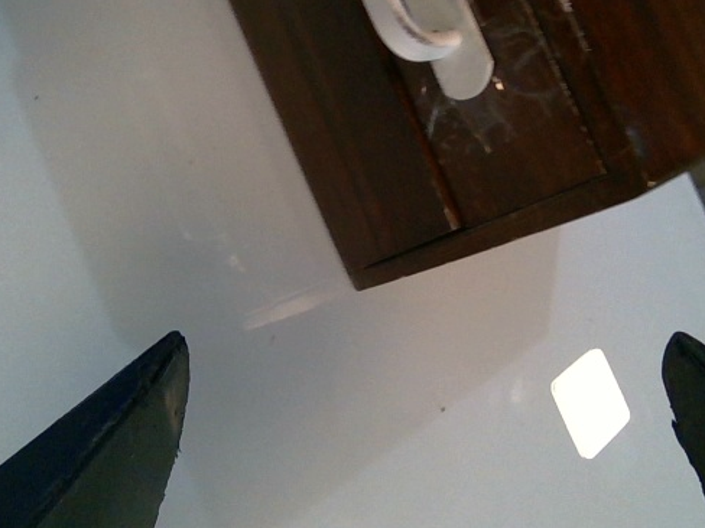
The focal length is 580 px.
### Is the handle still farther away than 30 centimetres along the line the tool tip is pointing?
No.

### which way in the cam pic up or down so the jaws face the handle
Up.

